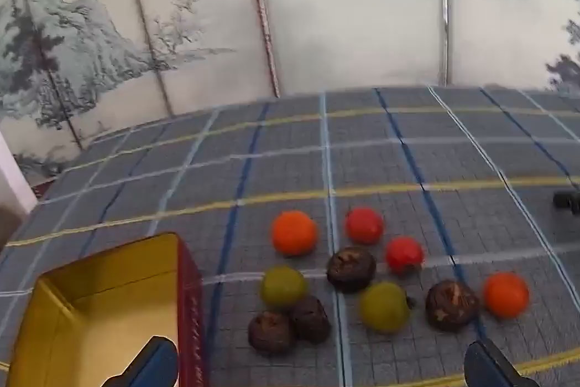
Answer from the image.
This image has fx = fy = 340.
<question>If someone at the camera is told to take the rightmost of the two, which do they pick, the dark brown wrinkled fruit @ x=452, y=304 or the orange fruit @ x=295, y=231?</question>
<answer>the dark brown wrinkled fruit</answer>
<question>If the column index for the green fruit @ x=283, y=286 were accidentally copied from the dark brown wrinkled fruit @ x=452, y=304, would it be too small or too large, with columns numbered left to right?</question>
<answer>too large</answer>
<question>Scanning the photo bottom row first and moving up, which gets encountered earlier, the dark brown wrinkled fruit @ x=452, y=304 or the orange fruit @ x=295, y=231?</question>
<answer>the dark brown wrinkled fruit</answer>
